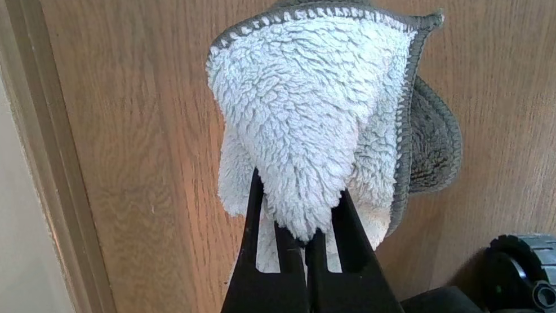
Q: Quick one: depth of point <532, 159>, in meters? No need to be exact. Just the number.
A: 0.49
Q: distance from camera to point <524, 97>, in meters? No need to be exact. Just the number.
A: 0.46
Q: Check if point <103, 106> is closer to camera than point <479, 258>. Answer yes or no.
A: yes
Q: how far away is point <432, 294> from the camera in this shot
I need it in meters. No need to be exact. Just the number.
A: 0.50
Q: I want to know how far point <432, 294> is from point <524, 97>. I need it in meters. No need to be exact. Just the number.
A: 0.28
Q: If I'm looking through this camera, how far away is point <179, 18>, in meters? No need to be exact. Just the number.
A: 0.42
